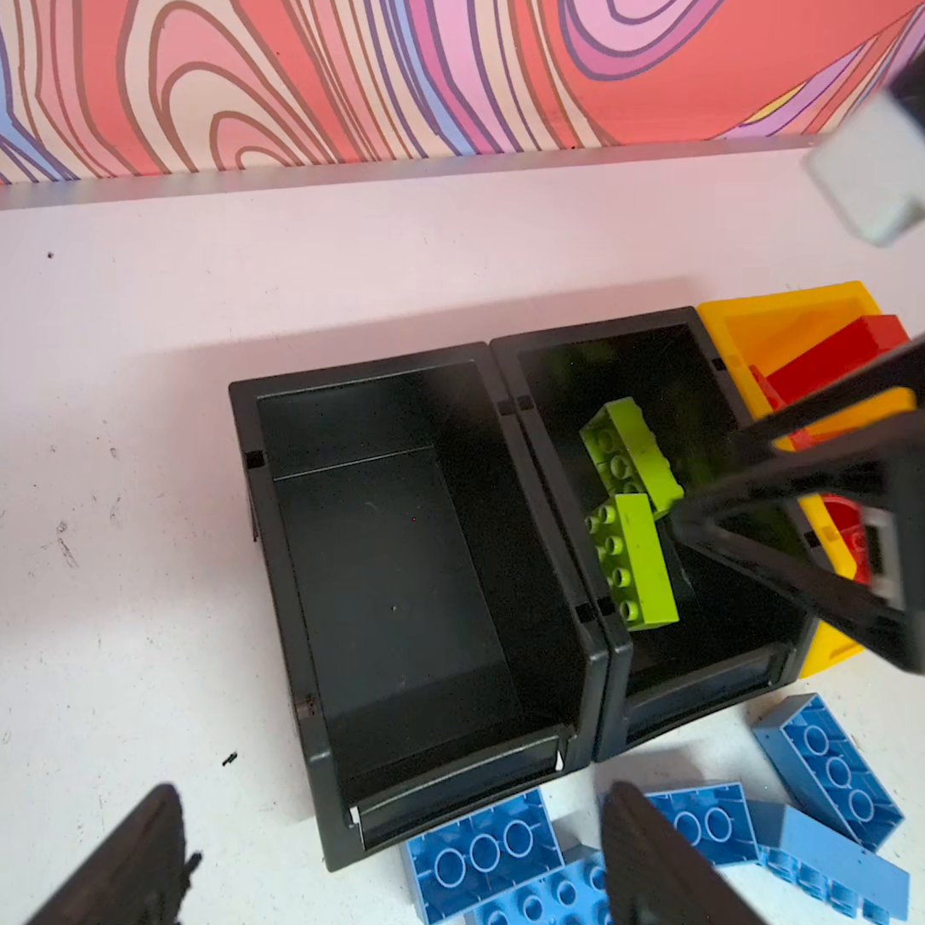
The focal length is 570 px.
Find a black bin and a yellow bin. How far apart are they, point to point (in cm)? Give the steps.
Black bin: at (436, 616), depth ≈ 29.3 cm
Yellow bin: at (765, 329), depth ≈ 32.1 cm
Difference across the image ≈ 23.7 cm
Depth difference = 32.1 - 29.3 = 2.8 cm
Straight-line distance = sqrt(difference across the image^2 + depth difference^2) = sqrt(23.7^2 + 2.8^2) = 23.9 cm
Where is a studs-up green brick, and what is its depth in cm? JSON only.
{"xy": [623, 524], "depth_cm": 29.6}
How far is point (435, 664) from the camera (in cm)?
28.4
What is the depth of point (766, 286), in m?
0.438
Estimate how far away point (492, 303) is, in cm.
38.3
